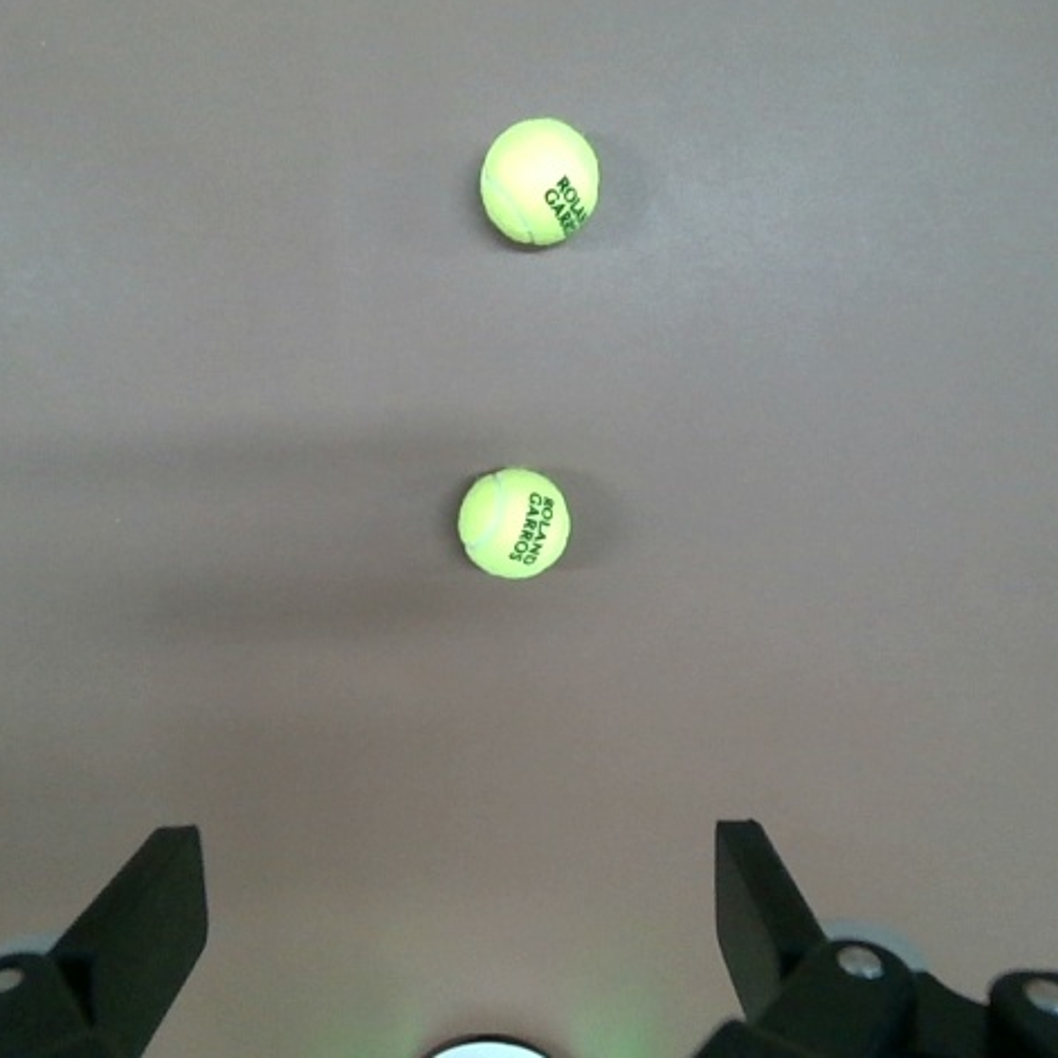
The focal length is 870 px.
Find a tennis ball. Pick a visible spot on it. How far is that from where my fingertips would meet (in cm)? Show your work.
Where the fingertips would meet: at (460, 838), depth ≈ 16.4 cm
Tennis ball: at (540, 169), depth ≈ 47.6 cm
Ahead = object depth - fingertip depth = 47.6 - 16.4 = 31.2 cm
Right of the fingertips ≈ 2.3 cm
Down from the fingertips ≈ -25.3 cm
Distance = √(ahead² + right² + down²) = √(31.2² + 2.3² + (-25.3)²) = 40.2 cm
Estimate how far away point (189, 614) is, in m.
0.60
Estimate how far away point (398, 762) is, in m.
0.62
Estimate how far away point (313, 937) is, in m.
0.66
